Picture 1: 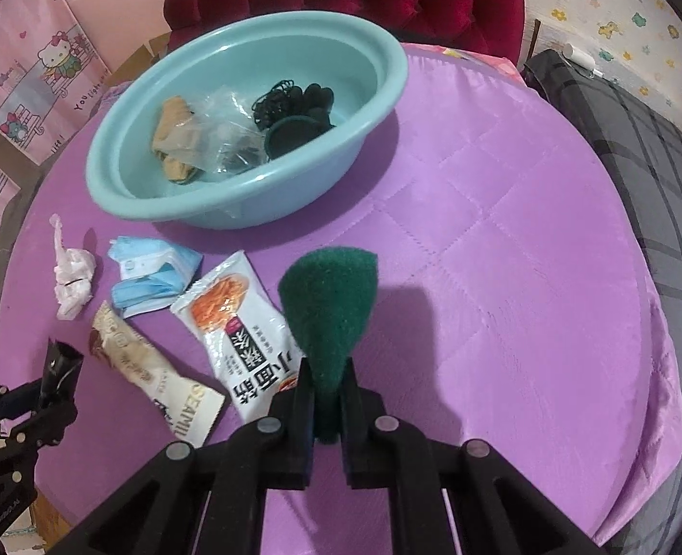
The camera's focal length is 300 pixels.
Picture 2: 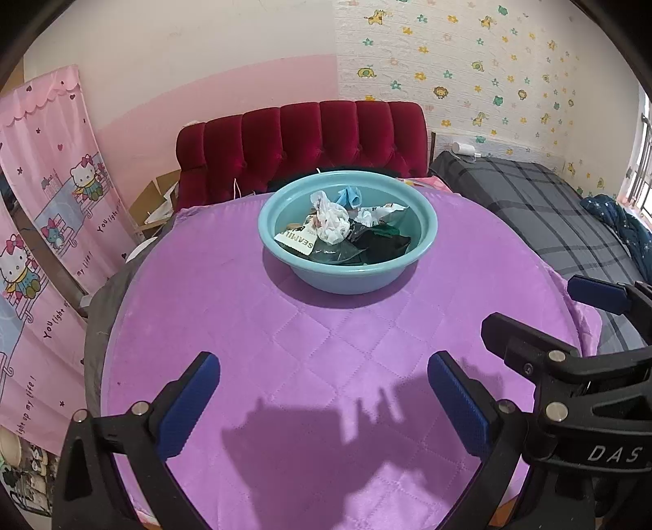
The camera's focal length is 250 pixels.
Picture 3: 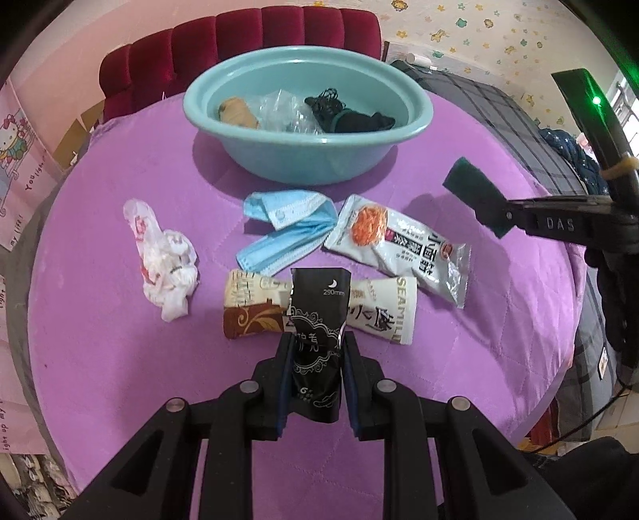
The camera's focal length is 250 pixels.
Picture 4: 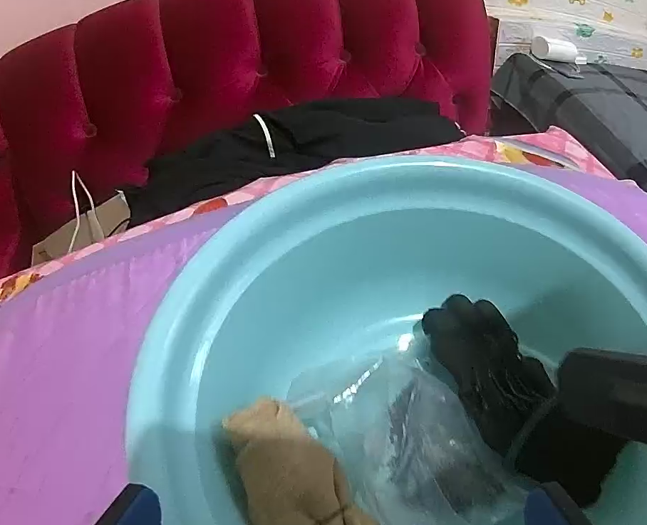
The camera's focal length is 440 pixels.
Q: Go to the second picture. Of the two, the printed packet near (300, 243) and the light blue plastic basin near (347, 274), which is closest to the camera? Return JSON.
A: {"value": "light blue plastic basin"}
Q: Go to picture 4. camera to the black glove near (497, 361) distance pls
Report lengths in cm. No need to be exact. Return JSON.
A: {"value_cm": 21}
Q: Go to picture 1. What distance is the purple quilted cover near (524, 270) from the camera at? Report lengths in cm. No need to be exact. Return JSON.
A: {"value_cm": 19}
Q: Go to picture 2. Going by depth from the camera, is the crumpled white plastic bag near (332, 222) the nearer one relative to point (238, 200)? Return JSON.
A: {"value": true}
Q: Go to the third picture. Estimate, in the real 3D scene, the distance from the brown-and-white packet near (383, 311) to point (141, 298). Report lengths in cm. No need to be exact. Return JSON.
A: {"value_cm": 21}
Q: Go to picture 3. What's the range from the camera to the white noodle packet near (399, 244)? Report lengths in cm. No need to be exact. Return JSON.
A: {"value_cm": 21}
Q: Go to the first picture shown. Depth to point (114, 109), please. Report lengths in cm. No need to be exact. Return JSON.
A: {"value_cm": 19}
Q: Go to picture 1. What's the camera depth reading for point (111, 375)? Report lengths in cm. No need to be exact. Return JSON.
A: {"value_cm": 19}
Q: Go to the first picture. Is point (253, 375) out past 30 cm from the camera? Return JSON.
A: {"value": false}
